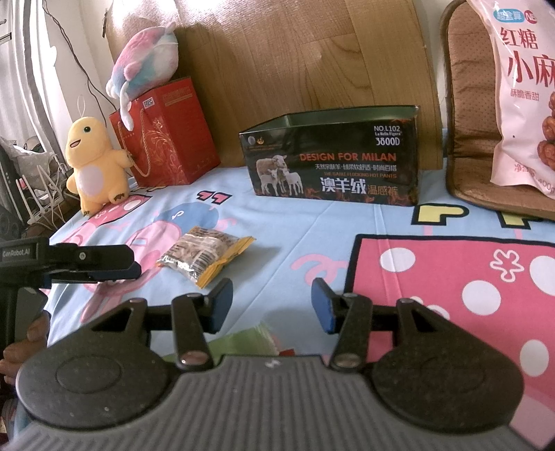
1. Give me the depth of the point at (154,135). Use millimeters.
432 mm
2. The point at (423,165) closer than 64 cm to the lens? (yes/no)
yes
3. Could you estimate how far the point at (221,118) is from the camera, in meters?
0.473 m
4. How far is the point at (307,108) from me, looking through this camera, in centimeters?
37.4 cm
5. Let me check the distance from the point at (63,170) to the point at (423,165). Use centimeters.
104.5 cm
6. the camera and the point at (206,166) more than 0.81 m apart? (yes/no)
no
